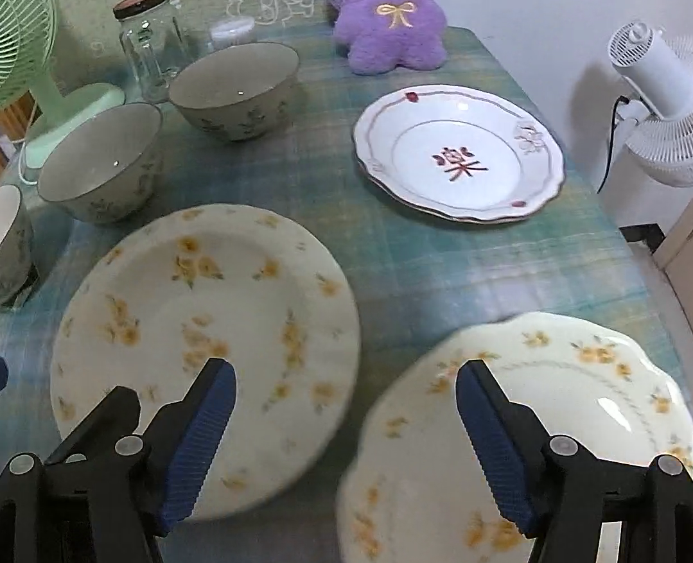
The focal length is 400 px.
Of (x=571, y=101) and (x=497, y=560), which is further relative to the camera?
(x=571, y=101)

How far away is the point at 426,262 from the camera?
270mm

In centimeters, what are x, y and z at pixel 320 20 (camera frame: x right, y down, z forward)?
(-3.8, -37.4, 48.0)

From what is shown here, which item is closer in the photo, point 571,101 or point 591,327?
point 591,327

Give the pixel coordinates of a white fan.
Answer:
(681,106)

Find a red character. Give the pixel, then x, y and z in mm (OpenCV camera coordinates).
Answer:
(456,158), at (94, -104, 317)

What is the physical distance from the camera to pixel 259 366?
0.228 meters

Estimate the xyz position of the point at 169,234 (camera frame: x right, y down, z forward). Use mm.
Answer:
(-124, -32, 258)

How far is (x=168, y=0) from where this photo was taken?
0.332 meters

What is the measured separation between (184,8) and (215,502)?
578 millimetres

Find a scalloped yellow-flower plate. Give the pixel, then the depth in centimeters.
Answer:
(578, 397), 19.3 centimeters

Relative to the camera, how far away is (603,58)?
0.540 meters

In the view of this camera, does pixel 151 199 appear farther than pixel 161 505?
Yes

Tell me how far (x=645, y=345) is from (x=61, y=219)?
0.522 metres

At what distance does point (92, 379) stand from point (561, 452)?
253mm

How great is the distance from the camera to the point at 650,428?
6.67 inches

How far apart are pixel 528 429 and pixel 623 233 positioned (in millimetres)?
1327

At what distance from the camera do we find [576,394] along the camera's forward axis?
7.65 inches

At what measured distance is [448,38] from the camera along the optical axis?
1.521 feet

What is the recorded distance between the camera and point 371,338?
24.3 centimetres
